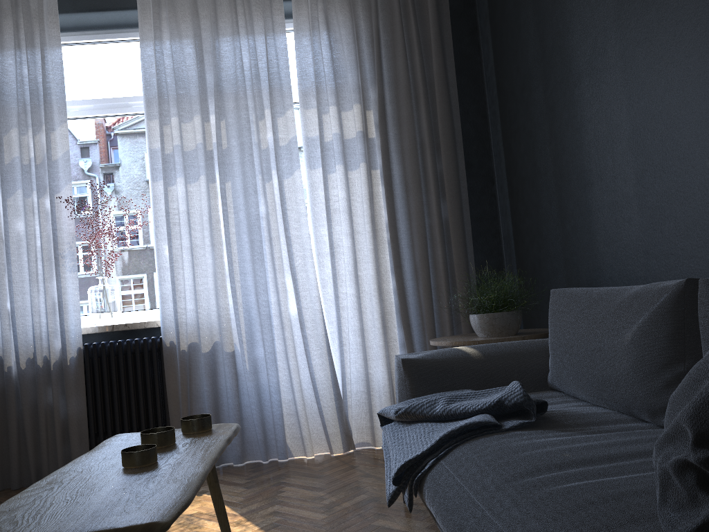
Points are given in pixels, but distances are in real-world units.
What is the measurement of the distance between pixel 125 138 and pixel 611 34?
2878 mm

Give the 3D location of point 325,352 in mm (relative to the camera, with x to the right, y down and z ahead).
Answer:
(-166, 431, 3463)

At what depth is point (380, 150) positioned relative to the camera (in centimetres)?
360

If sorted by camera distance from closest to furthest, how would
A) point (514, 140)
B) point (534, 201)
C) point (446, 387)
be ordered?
point (446, 387), point (534, 201), point (514, 140)

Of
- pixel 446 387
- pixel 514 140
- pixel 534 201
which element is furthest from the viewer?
pixel 514 140

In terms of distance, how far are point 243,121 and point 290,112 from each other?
0.28 m

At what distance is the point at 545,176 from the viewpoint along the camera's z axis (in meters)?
3.05

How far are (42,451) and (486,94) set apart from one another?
3.31 meters

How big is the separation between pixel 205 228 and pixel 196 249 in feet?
0.44

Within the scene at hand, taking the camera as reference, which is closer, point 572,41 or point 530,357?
point 530,357

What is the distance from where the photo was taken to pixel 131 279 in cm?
383

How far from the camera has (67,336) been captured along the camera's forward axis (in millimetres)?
3369

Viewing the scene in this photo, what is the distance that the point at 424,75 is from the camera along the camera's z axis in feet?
11.8

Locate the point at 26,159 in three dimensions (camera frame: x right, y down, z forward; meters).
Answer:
(-1.82, -0.64, 3.40)

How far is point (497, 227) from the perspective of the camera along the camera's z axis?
3.80 m

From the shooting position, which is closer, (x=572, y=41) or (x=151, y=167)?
(x=572, y=41)

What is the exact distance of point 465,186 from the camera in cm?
364

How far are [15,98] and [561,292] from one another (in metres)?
3.12

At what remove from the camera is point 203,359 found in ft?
11.2

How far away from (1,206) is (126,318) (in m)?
0.93

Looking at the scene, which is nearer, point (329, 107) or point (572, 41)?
point (572, 41)

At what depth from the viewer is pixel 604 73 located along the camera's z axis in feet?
7.88

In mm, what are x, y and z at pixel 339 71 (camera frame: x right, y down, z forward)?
(-86, -1188, 3564)
